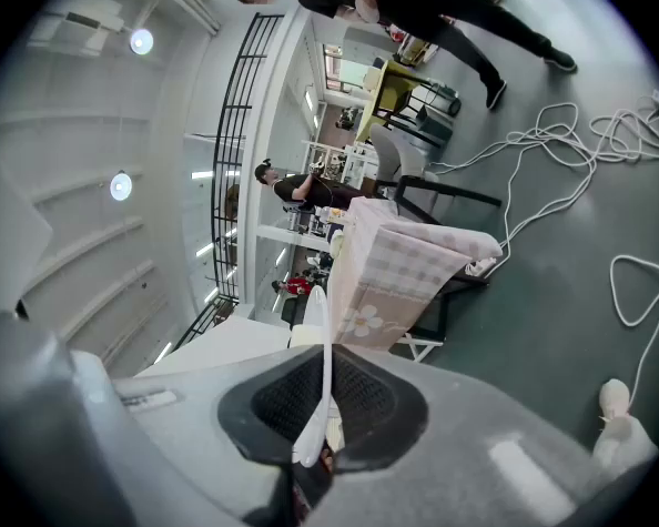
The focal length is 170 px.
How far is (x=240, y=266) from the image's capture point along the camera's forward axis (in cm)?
390.2

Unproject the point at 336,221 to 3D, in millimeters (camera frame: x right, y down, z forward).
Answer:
(33, -191, 743)

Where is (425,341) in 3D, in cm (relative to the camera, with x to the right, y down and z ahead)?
(56.7, 46.3, 86.9)

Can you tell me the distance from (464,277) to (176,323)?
18.958 feet

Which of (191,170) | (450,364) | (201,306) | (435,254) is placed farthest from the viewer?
(201,306)

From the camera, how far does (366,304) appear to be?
573 mm

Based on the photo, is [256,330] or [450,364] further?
[256,330]

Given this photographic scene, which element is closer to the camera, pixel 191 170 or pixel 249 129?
pixel 249 129

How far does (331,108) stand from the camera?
3.908m

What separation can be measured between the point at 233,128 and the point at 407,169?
3985 millimetres

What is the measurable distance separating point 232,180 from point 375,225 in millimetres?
4074

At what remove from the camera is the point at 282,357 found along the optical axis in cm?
7.9

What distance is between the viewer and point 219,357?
65.79 inches

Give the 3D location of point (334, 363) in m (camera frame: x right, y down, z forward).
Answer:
(0.003, 0.061, 0.094)

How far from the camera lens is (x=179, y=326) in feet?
11.731

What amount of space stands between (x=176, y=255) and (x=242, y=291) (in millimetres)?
1978

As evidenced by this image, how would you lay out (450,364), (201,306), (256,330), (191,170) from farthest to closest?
1. (201,306)
2. (191,170)
3. (256,330)
4. (450,364)

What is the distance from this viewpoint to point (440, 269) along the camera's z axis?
0.491 m

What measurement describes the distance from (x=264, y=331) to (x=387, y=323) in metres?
2.180

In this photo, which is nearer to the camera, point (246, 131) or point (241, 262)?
point (246, 131)

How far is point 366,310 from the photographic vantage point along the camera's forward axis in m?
0.585

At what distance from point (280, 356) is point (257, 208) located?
376.2 centimetres

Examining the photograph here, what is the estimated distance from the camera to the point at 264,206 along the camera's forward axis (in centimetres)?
363.5
